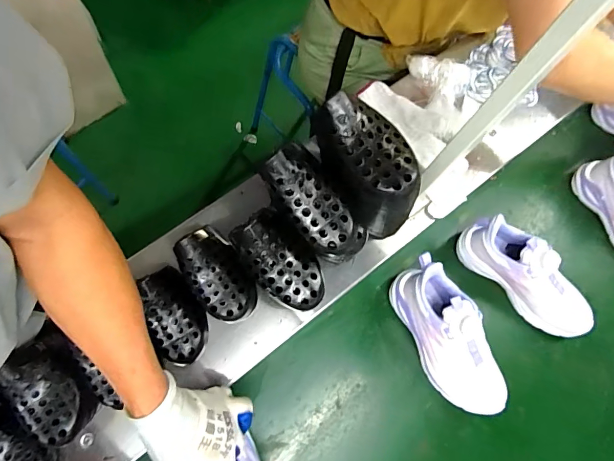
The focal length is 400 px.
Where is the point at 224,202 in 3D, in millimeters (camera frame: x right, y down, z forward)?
(-138, -45, 641)

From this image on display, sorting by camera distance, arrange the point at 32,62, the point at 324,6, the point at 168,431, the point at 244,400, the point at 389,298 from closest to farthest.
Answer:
1. the point at 32,62
2. the point at 168,431
3. the point at 244,400
4. the point at 389,298
5. the point at 324,6

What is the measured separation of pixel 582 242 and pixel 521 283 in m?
0.216

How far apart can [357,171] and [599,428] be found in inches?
21.12

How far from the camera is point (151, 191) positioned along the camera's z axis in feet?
6.429

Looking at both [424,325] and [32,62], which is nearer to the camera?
[32,62]

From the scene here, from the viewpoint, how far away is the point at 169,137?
6.775ft

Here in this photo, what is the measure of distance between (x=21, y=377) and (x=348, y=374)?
423 mm

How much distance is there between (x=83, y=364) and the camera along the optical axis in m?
0.455

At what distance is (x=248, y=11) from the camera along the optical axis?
211.9 cm

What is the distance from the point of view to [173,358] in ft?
1.694

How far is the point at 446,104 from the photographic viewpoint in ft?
2.352

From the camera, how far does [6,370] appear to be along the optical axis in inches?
16.76

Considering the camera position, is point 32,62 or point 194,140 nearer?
point 32,62

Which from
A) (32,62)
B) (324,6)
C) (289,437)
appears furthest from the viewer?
(324,6)

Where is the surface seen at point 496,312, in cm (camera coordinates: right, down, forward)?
(29.8, 13.1, 67.0)

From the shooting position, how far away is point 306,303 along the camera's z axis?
19.69 inches

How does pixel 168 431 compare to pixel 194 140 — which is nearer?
pixel 168 431

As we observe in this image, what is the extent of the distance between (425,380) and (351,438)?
13.6 cm

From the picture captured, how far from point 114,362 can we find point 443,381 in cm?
44.2

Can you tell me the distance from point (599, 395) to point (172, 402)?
0.630m

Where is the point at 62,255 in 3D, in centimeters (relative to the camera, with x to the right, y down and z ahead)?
(-20.5, 2.1, 31.4)

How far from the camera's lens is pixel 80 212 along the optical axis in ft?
1.051
